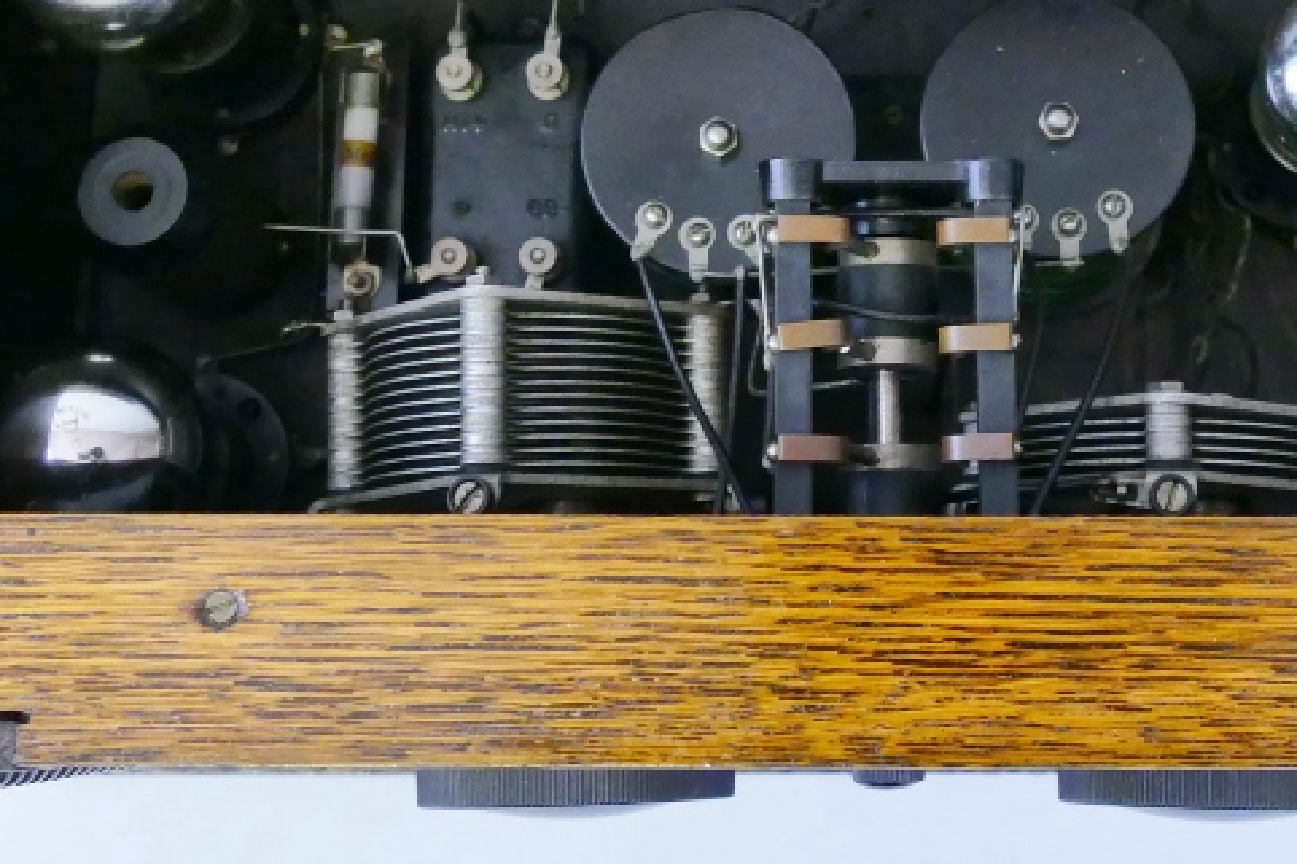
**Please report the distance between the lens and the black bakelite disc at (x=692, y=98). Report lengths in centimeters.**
77.6 cm.

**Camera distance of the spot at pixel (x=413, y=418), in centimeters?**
73.8 cm.

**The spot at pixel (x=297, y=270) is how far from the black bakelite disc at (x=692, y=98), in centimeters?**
12.5 cm.

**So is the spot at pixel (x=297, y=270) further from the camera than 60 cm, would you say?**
Yes.

